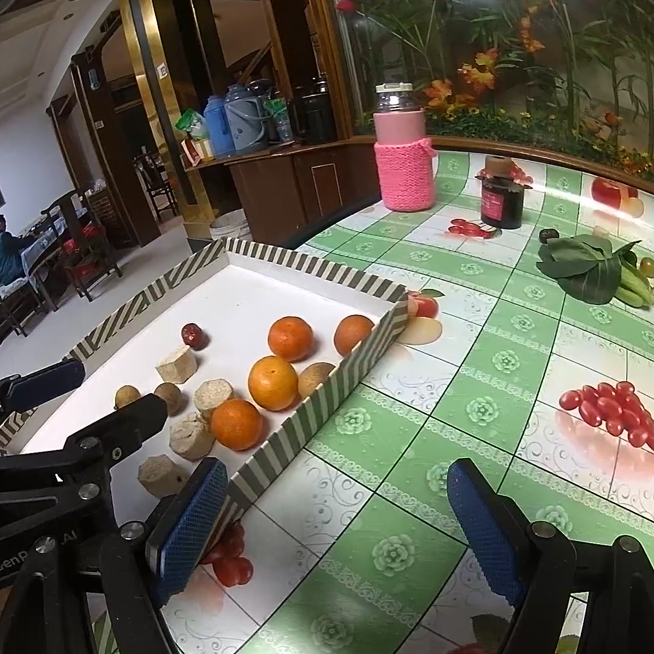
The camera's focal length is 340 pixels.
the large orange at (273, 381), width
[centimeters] 3.1
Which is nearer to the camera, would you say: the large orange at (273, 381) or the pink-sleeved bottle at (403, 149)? large orange
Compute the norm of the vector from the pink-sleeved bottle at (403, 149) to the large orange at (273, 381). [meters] 0.350
